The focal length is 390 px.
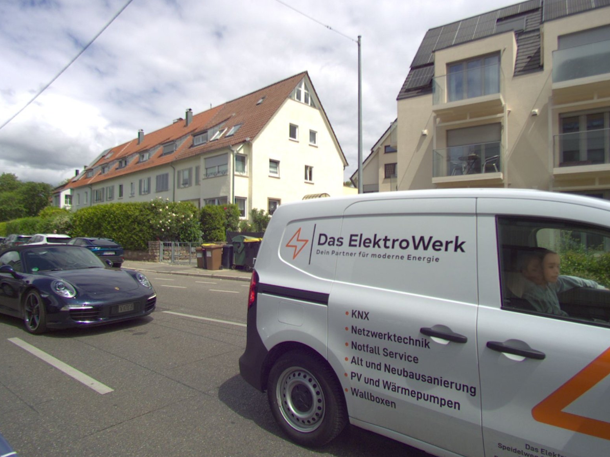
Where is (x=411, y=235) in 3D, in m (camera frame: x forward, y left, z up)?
(2.42, -0.65, -0.04)

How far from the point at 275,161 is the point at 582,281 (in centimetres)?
2613

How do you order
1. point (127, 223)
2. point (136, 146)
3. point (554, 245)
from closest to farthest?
point (554, 245) → point (127, 223) → point (136, 146)

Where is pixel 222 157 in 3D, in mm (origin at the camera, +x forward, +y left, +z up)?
(26654, 5692, 4775)

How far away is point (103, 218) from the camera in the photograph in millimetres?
23508

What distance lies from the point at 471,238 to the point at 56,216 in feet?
112

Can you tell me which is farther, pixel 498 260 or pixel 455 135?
pixel 455 135

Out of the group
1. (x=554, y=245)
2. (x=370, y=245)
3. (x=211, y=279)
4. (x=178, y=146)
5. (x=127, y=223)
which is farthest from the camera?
(x=178, y=146)

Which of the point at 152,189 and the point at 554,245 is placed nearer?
the point at 554,245

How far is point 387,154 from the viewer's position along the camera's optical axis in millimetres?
38583

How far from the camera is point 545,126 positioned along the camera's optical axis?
14561mm

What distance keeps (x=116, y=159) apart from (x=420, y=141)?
39.8 m

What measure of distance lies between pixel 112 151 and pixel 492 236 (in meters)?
60.9

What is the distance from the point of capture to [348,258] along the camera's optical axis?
2646 millimetres

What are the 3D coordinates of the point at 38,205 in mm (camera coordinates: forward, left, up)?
(46373, 32662, 2773)

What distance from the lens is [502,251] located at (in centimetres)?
216

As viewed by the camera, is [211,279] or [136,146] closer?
[211,279]

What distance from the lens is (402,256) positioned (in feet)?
8.01

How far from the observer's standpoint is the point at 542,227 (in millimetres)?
2008

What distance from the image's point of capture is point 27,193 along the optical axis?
1830 inches

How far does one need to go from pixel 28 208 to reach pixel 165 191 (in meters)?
25.0

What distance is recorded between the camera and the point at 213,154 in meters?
27.2

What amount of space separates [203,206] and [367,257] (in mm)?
26622
